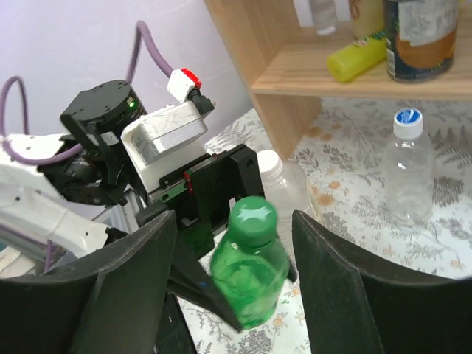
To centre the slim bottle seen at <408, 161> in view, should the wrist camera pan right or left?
right

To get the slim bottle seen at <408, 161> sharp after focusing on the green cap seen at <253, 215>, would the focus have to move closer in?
no

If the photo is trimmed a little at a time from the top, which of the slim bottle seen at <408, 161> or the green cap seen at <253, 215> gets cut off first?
the slim bottle

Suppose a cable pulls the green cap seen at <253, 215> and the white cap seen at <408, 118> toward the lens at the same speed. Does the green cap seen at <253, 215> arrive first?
yes

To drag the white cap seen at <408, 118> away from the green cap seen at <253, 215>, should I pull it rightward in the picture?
yes

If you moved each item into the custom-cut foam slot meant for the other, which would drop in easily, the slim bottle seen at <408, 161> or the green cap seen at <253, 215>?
the green cap

